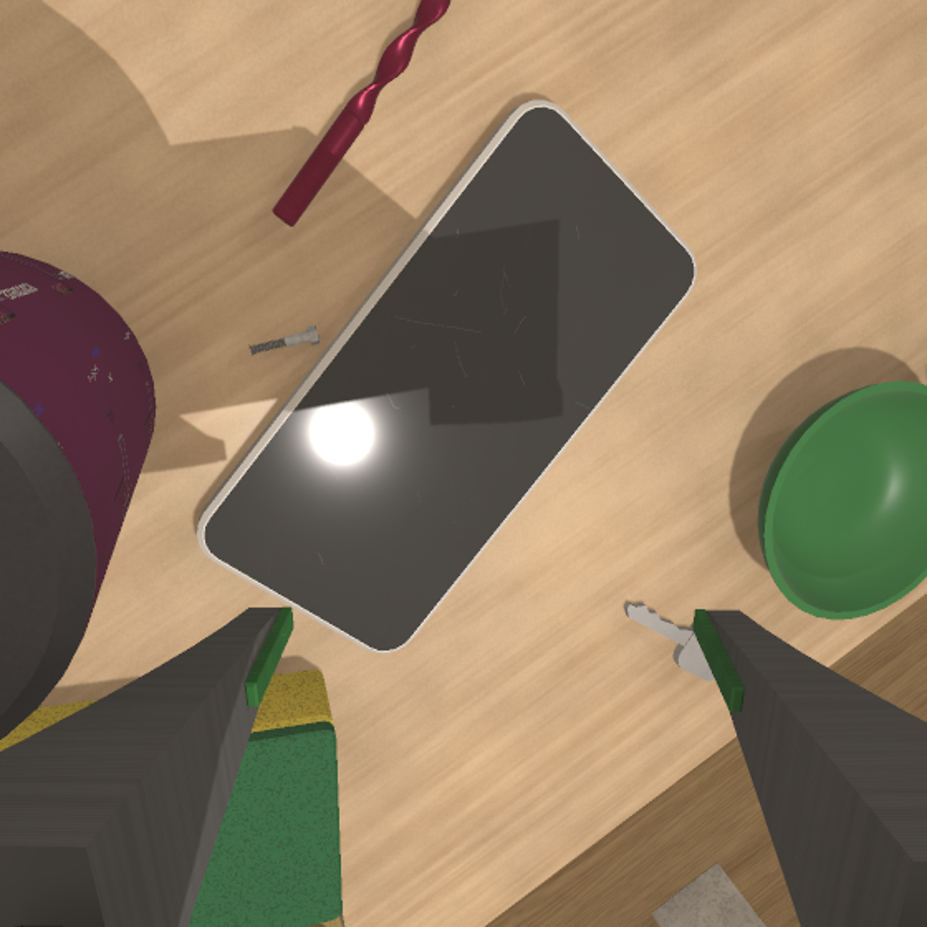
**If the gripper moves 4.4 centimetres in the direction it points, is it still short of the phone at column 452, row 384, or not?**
yes

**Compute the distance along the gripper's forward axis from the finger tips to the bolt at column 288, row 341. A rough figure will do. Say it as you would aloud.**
seven centimetres

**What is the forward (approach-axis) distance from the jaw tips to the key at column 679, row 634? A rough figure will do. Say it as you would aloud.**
ten centimetres

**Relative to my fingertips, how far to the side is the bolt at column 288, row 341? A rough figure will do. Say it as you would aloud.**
left six centimetres

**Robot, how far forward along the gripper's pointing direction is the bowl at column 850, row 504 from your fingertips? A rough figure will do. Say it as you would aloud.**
thirteen centimetres

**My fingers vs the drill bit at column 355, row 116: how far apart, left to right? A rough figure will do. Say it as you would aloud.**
left four centimetres

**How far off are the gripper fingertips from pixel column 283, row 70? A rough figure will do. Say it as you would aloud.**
fifteen centimetres

